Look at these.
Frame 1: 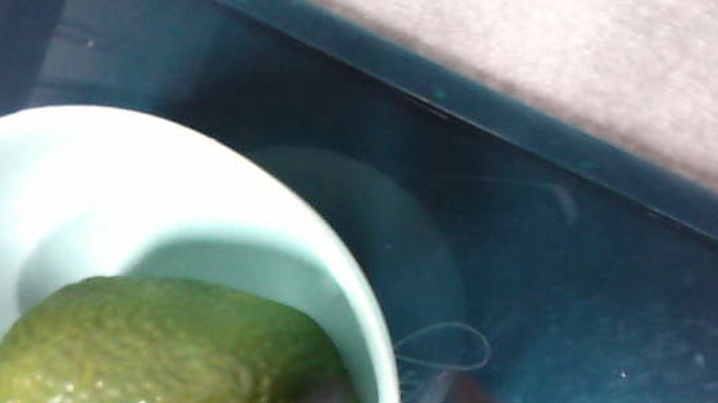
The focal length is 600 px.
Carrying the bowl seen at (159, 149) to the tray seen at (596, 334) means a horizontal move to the right in the frame.
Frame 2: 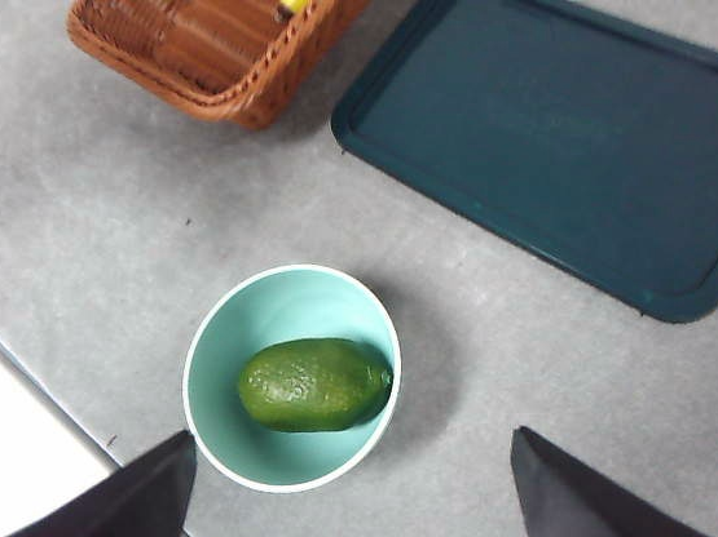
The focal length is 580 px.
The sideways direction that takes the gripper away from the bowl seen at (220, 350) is right.
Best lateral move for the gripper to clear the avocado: right.
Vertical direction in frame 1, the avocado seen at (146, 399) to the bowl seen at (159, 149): up.
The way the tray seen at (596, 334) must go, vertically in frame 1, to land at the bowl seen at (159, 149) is up.
